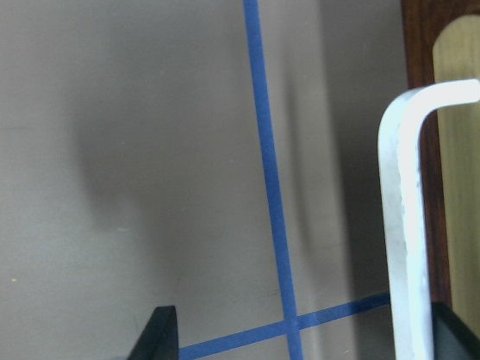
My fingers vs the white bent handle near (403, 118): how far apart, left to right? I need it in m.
0.033 right
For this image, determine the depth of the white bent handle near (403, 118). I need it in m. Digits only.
0.131
